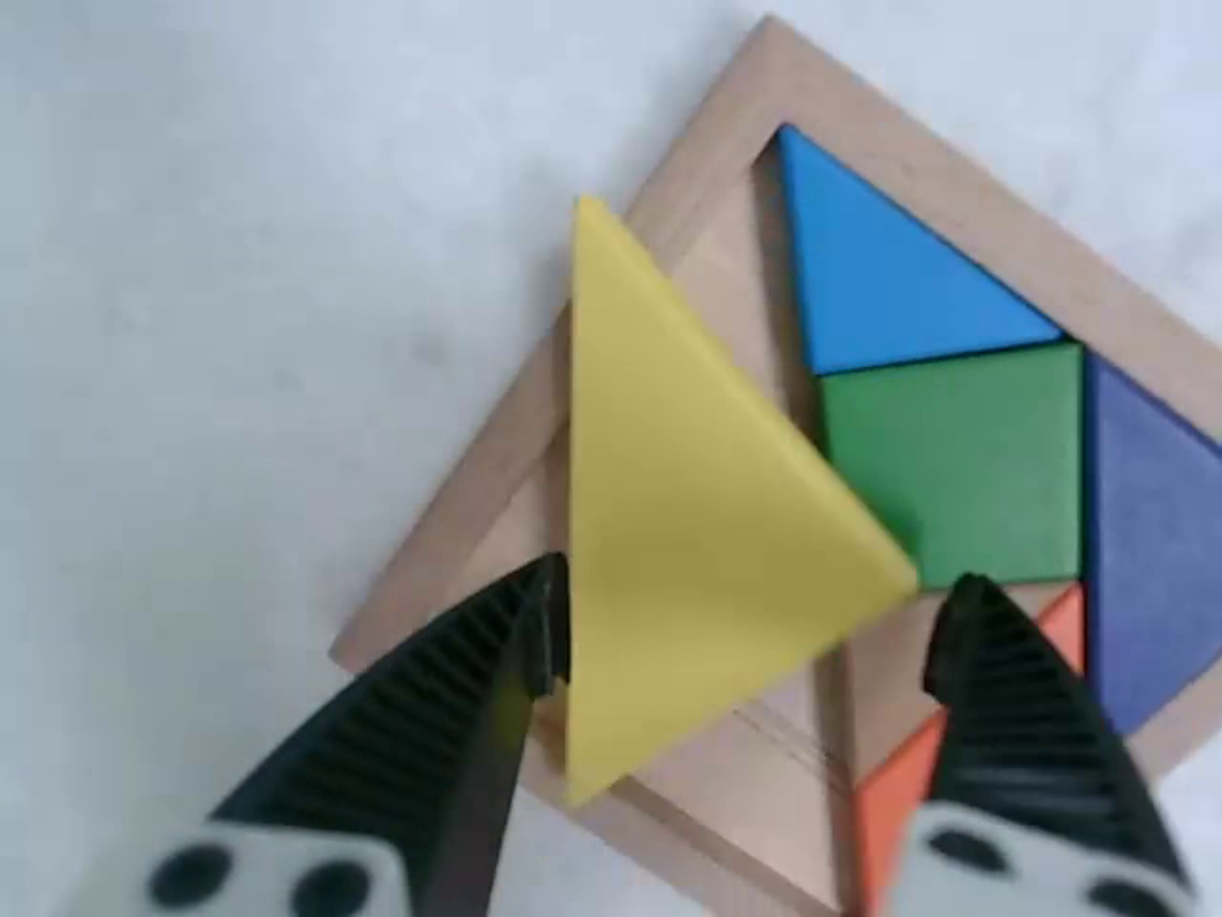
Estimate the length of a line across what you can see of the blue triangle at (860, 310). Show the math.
True size ≈ 2.4 cm
Edge pixels: (815, 371), (923, 227)
Size in pixels = √((923 - 815)² + (371 - 227)²) = 180 px
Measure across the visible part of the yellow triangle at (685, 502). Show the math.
True size ≈ 4.3 cm
Edge pixels: (572, 501), (862, 504)
Size in pixels = √((862 - 572)² + (504 - 501)²) = 290 px
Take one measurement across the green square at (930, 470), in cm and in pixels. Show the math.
True size ≈ 3.4 cm
Edge pixels: (843, 476), (1079, 460)
Size in pixels = √((1079 - 843)² + (476 - 460)²) = 237 px
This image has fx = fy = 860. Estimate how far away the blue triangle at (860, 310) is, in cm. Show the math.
Depth = focal length · true size / size in pixels = 860 · 2.4 / 180 = 11.5 cm
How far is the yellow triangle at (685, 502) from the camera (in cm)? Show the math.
Depth = focal length · true size / size in pixels = 860 · 4.3 / 290 = 12.8 cm
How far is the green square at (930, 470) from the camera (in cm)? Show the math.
Depth = focal length · true size / size in pixels = 860 · 3.4 / 237 = 12.3 cm
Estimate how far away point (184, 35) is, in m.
0.125
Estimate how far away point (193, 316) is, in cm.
13.7
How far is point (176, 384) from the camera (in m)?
0.141
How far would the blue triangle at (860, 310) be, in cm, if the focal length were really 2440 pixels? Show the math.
Depth = focal length · true size / size in pixels = 2440 · 2.4 / 180 = 32.5 cm
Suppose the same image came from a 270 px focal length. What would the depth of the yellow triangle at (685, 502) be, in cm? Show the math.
Depth = focal length · true size / size in pixels = 270 · 4.3 / 290 = 4.0 cm
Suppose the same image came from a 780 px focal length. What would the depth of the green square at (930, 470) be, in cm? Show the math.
Depth = focal length · true size / size in pixels = 780 · 3.4 / 237 = 11.2 cm
